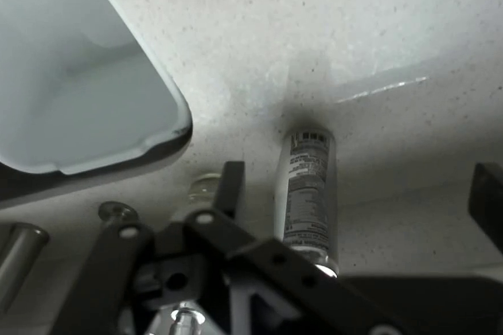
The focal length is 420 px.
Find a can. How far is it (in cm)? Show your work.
Location: (308, 191)
Opposite edges: (274, 201), (336, 199)
Apparent span = sqrt((336 - 274)^2 + (201 - 199)^2) = 62 px
True span: about 5.7 cm
Depth = focal length * true span / apparent span = 420 * 5.7 / 62 = 38.6 cm
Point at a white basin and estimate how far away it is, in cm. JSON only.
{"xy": [95, 110], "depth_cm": 58.7}
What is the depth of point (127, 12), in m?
0.367
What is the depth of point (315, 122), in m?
0.435
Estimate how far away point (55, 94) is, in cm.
64.9
